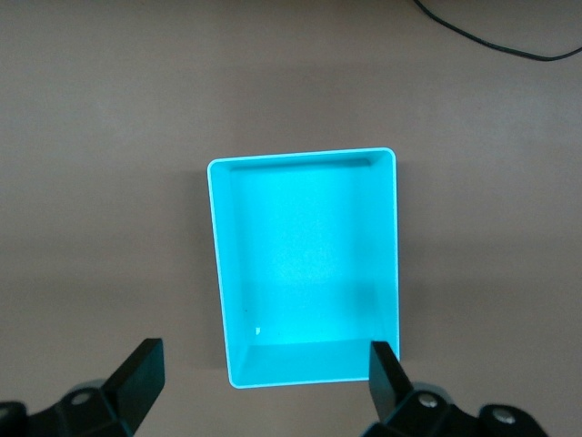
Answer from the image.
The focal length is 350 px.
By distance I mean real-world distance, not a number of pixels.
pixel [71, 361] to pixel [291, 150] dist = 51.7cm
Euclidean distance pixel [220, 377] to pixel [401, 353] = 31.1cm
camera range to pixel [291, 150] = 54.6cm
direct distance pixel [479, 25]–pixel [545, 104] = 15.8cm
